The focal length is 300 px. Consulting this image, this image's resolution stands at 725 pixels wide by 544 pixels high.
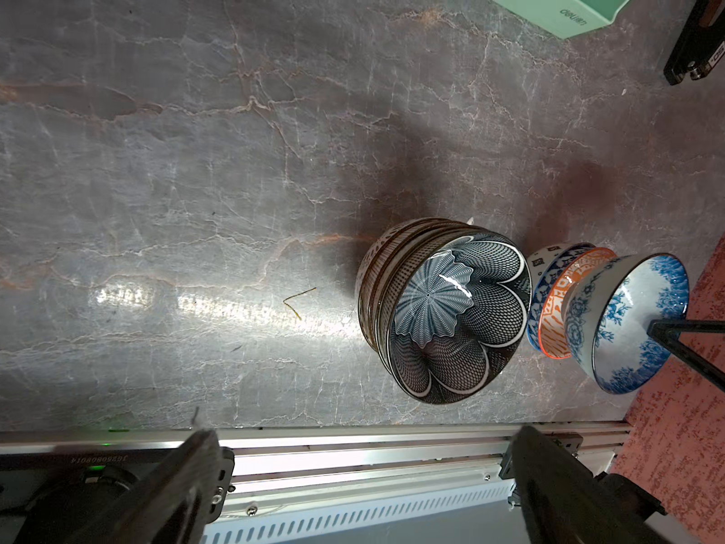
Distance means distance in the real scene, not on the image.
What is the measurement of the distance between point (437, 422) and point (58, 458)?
1.176 ft

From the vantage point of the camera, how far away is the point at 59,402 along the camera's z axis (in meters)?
0.211

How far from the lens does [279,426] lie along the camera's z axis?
11.46 inches

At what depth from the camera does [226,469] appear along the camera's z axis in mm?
268

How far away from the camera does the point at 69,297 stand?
19.6 cm

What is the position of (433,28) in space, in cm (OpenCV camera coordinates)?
(5.6, -17.9, 23.8)

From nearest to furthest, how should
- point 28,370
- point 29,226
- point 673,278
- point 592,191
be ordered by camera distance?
1. point 29,226
2. point 28,370
3. point 673,278
4. point 592,191

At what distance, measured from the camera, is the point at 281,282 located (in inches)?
9.83

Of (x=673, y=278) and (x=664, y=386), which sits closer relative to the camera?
(x=673, y=278)

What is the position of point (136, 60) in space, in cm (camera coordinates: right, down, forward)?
(-13.1, -11.4, 17.6)

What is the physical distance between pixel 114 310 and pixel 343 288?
166 mm

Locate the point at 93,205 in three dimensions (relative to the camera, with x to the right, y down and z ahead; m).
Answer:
(-0.165, -0.038, 0.188)

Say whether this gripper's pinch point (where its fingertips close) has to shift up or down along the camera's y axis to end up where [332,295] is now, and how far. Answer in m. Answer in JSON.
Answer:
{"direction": "up", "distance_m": 0.030}

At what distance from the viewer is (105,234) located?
194mm

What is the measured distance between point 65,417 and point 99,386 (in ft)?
0.095

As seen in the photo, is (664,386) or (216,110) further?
(664,386)

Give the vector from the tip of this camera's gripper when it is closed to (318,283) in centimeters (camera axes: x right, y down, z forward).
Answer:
(-3.8, -4.1, 16.8)

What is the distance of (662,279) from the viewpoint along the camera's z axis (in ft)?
0.870

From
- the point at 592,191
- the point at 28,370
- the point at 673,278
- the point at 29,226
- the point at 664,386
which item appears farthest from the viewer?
the point at 664,386

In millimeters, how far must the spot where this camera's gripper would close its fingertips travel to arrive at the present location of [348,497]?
331

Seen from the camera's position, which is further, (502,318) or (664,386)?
(664,386)

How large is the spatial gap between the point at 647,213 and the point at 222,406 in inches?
23.41

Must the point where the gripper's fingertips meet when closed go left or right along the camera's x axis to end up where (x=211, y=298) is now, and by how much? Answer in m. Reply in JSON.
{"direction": "left", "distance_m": 0.115}

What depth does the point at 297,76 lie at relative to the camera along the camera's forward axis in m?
0.211

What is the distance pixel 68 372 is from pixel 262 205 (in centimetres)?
16.8

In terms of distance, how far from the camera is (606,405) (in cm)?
58.4

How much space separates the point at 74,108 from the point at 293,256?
150 millimetres
